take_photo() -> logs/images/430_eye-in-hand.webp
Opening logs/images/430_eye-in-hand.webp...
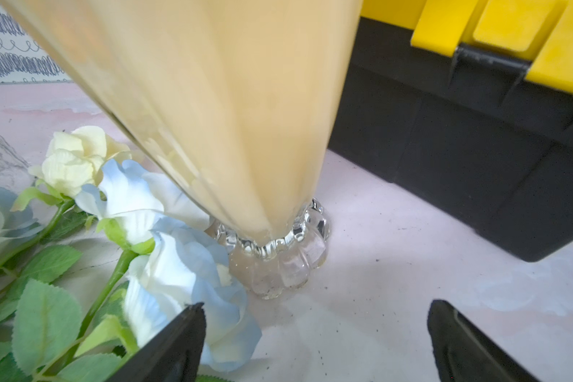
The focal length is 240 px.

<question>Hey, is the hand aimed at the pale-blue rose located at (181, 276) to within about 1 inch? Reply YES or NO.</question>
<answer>NO.</answer>
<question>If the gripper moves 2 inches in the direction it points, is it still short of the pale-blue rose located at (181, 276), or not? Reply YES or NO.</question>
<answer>NO.</answer>
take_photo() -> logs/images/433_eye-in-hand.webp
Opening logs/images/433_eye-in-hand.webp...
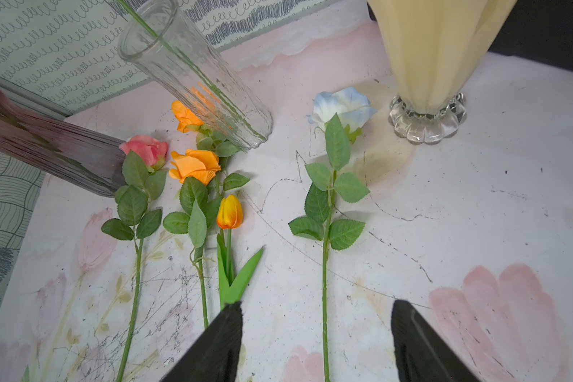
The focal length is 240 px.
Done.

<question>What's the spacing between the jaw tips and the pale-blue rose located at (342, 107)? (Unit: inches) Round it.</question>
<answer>Around 9 inches.</answer>
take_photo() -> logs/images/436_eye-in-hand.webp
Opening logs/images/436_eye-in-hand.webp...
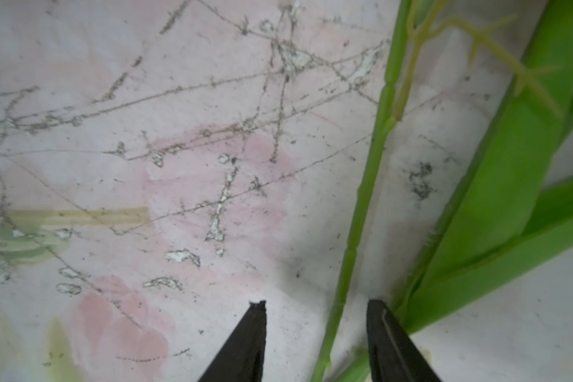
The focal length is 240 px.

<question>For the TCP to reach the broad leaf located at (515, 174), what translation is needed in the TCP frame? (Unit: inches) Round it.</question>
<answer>2 inches to the right, 2 inches up, 0 inches forward.</answer>
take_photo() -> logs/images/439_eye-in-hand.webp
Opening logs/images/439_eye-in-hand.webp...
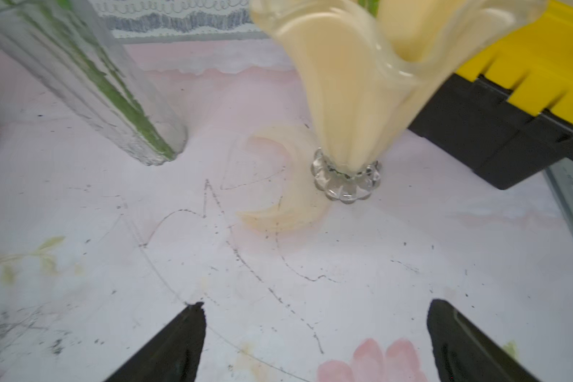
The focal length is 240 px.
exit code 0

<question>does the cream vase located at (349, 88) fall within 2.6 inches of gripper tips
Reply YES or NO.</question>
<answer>NO.</answer>
